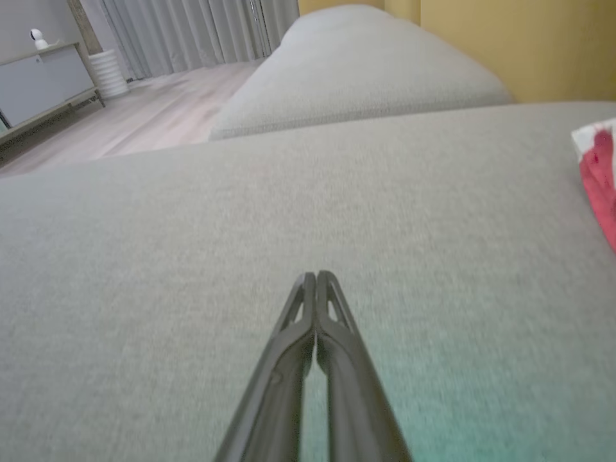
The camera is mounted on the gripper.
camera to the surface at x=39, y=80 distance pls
2.136 meters.

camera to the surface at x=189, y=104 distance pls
2.242 meters.

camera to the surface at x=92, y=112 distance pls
2.619 meters.

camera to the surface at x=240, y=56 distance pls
3.416 meters.

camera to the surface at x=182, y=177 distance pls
0.302 meters.

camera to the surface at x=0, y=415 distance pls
0.143 meters.

